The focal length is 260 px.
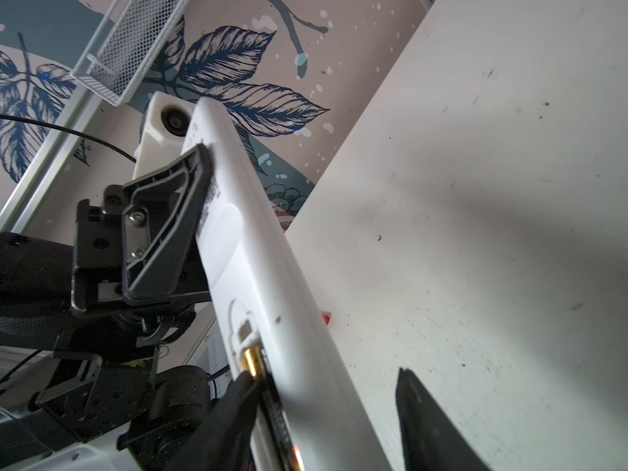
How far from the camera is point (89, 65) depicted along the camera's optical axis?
38.0 cm

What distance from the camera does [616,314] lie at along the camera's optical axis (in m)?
0.161

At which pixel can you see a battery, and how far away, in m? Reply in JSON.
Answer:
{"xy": [265, 374], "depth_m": 0.093}

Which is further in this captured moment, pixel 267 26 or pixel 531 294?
pixel 267 26

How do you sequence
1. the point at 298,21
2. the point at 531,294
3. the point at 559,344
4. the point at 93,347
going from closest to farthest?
the point at 559,344 < the point at 531,294 < the point at 93,347 < the point at 298,21

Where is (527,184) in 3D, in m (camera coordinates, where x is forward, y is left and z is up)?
(0.233, -0.198, 0.044)

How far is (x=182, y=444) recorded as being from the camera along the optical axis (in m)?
0.269

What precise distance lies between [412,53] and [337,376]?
55.9 centimetres

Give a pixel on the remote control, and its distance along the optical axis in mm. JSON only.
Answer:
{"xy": [261, 253], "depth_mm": 98}

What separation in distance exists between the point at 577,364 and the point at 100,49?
0.610 meters

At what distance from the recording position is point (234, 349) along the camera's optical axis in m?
0.108

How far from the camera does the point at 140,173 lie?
0.194 m

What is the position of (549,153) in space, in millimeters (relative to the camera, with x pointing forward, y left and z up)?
(230, -217, 70)

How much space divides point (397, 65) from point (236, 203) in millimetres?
523

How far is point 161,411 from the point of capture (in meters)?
0.275

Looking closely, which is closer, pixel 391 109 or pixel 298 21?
pixel 391 109

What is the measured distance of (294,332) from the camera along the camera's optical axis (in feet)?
0.278

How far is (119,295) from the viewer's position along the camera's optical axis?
155 mm

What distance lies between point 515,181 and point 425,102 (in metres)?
0.207
